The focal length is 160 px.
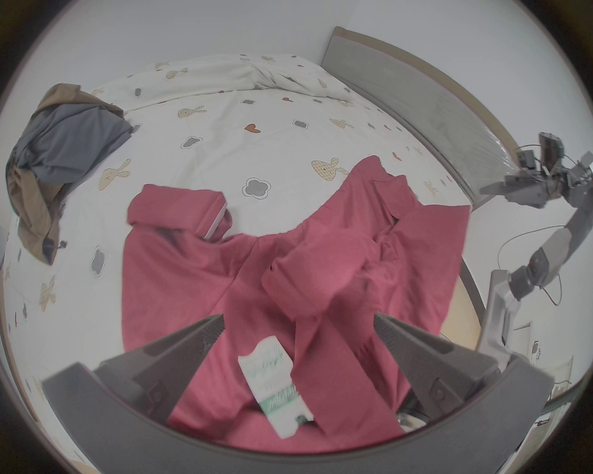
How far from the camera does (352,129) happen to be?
0.451 m

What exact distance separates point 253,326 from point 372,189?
320mm

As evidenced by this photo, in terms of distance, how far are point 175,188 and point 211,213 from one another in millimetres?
63

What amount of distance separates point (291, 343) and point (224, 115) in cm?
50.0

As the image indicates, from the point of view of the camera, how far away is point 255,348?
149mm

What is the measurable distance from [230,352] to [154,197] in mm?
187

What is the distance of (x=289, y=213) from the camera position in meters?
0.244

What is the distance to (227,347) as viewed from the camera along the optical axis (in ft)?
0.463

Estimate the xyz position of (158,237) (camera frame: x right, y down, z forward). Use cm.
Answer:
(-13.7, 0.0, 13.0)

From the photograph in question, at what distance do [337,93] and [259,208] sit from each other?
704 mm

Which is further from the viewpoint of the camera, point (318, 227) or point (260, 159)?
point (260, 159)

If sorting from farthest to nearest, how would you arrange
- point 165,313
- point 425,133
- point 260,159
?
1. point 425,133
2. point 260,159
3. point 165,313

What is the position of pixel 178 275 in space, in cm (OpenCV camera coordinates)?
(-12.1, 3.9, 13.9)

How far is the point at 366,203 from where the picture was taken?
0.285 meters

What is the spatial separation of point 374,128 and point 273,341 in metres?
0.739

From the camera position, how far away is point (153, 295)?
0.409 ft

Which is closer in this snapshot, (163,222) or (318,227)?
(163,222)

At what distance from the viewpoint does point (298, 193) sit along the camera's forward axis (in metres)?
0.265

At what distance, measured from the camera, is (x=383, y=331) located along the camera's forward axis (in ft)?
0.251

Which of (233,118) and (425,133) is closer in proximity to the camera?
(233,118)

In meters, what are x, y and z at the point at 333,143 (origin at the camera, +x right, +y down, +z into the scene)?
(0.096, -0.242, 0.372)

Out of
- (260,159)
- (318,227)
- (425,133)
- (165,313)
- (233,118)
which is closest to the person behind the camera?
(165,313)

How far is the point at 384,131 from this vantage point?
1.778 ft
